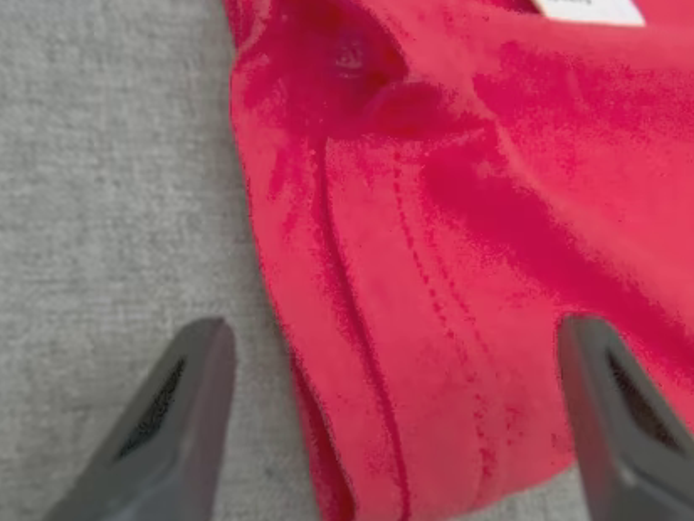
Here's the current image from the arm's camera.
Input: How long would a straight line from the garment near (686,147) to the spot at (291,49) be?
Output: about 84 mm
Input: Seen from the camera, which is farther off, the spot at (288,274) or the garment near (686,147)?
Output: the garment near (686,147)
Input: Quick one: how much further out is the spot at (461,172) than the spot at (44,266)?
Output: about 21 mm
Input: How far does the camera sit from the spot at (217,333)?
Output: about 101 mm
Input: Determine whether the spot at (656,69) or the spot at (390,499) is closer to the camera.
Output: the spot at (390,499)
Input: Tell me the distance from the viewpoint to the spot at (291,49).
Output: about 133 mm
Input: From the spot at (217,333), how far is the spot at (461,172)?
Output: about 55 mm
